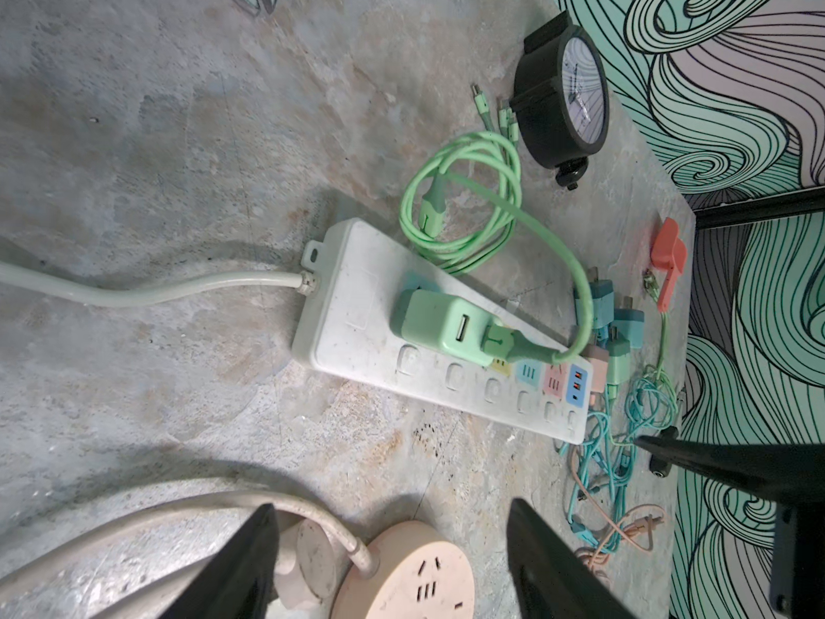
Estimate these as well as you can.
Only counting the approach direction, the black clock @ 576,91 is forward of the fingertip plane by 32 cm.
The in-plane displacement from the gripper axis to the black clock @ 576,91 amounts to 18 cm to the right and 12 cm up.
